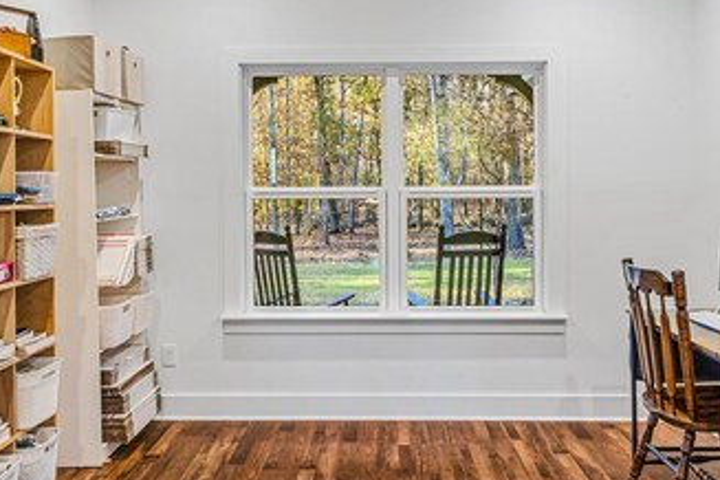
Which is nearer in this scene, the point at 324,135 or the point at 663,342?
the point at 663,342

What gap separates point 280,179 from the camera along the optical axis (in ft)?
14.5

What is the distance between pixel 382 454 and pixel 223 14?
2.63m

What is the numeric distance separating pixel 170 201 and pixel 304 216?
2.63 ft

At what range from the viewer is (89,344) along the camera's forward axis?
357 cm

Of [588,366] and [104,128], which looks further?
[588,366]

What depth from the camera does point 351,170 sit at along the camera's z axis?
14.4ft

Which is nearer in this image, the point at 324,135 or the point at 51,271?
the point at 51,271

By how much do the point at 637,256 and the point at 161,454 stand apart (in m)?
2.86

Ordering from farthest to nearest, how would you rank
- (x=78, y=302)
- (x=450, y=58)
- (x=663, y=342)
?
(x=450, y=58) → (x=78, y=302) → (x=663, y=342)

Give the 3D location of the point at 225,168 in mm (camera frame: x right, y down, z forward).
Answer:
(-792, -427, 4251)

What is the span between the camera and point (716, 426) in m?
2.83

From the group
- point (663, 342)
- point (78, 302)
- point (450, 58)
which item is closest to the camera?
point (663, 342)

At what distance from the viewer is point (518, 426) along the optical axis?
4.19 m

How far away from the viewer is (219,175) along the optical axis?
4.25 m

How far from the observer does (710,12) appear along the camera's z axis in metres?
3.95

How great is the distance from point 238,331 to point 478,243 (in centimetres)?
154

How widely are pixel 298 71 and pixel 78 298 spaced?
1.83 m

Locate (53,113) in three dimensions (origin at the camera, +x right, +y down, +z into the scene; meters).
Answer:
(-1.37, -0.57, 3.21)

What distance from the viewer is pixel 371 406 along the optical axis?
14.1 feet

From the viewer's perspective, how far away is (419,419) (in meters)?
4.29

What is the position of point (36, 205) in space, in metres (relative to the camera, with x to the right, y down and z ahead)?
(-1.30, -0.14, 2.92)

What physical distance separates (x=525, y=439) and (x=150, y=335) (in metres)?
2.21
